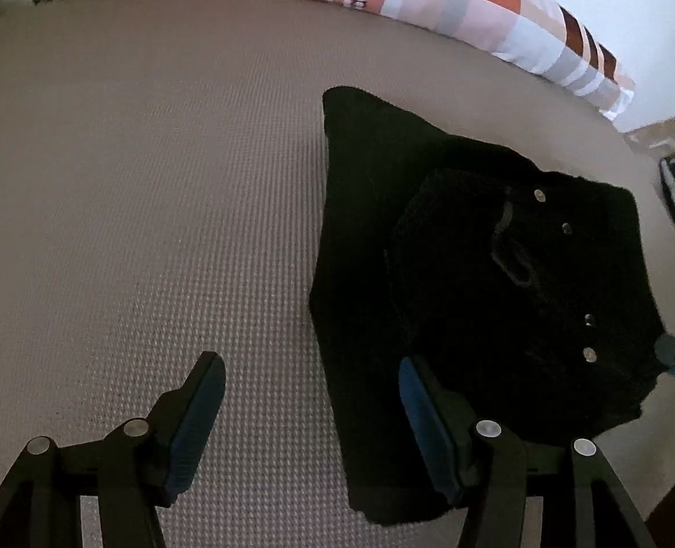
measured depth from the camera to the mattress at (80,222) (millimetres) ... 159
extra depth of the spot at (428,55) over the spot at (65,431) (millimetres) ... 249
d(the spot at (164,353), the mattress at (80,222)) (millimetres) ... 94
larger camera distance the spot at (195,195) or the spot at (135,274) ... spot at (195,195)
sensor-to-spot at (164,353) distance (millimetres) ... 145
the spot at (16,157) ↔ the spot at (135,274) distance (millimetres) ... 149
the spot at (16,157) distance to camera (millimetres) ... 162
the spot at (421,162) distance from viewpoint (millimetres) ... 174
